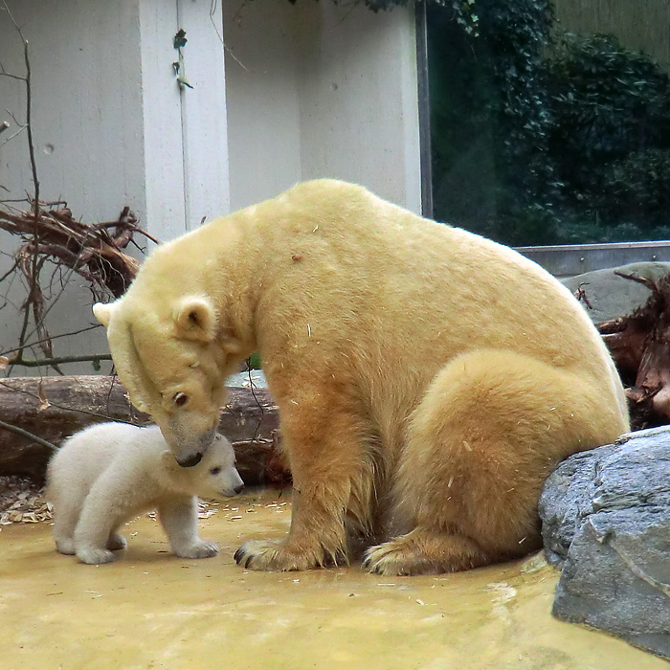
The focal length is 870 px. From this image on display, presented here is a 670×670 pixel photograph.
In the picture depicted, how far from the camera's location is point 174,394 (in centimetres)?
367

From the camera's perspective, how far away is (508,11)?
30.2 feet

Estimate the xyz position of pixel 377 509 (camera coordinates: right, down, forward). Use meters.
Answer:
(0.19, 0.76, 3.77)

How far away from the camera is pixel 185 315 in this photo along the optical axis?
3525mm

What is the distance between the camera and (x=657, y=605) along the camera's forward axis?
2.39 metres

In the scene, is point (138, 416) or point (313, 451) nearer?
point (313, 451)

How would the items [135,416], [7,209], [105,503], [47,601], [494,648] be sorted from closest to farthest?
1. [494,648]
2. [47,601]
3. [105,503]
4. [135,416]
5. [7,209]

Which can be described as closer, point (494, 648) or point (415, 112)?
point (494, 648)

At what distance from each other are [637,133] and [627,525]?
7.30 m

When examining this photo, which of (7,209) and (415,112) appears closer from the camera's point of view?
(7,209)

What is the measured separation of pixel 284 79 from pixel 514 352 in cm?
696

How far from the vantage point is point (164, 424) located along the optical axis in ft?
12.3

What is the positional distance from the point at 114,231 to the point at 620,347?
13.2ft

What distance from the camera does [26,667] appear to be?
2.54 metres

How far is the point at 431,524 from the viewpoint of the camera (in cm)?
343

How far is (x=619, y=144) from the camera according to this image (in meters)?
8.94

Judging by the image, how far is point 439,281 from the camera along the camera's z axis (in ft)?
12.0

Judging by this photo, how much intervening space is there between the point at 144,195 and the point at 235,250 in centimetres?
374

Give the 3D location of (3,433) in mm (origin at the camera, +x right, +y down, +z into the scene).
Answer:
(-2033, 602, 5309)

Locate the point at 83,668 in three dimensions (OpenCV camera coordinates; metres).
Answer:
(-0.73, 0.97, 2.51)

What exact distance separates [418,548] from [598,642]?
3.57 ft

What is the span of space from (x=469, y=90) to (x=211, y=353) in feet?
21.6

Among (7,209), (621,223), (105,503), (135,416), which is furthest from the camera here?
(621,223)
